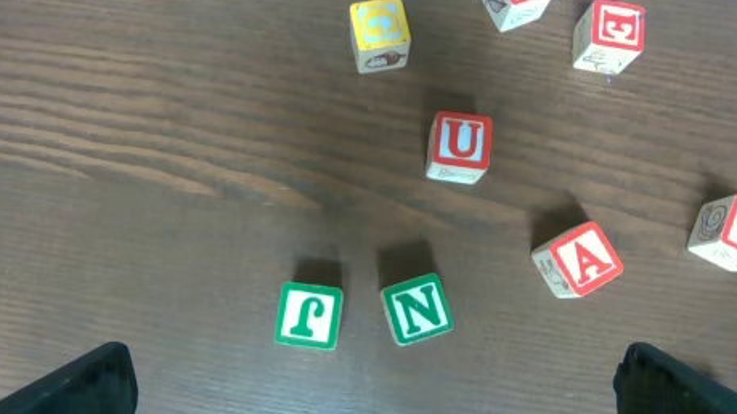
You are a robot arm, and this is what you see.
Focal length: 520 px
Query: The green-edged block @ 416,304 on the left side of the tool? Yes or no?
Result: No.
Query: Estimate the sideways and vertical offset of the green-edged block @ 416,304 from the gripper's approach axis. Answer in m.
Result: Right 0.023m, down 0.091m.
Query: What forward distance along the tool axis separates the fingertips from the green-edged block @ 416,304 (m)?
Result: 0.136m.
